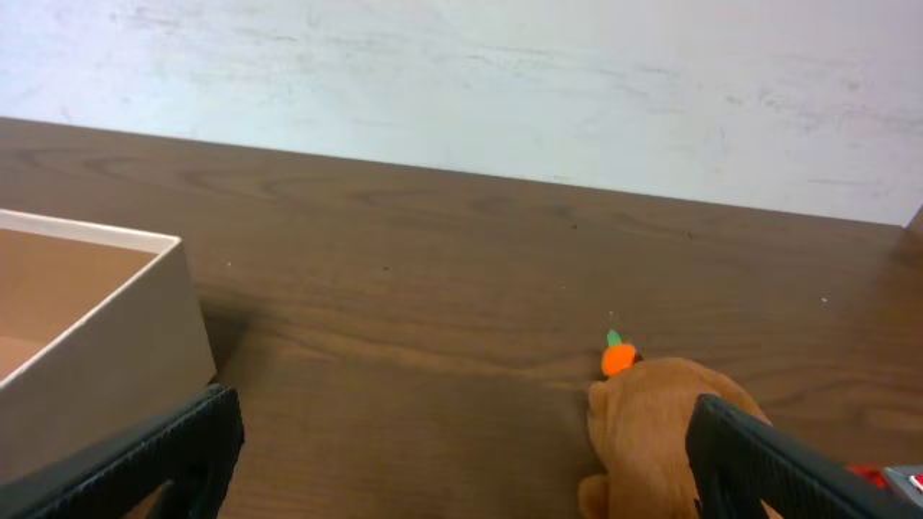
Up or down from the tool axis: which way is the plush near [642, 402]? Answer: down
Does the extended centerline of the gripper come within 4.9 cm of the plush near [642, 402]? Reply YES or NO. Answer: NO
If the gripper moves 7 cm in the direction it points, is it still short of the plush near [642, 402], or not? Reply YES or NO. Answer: YES
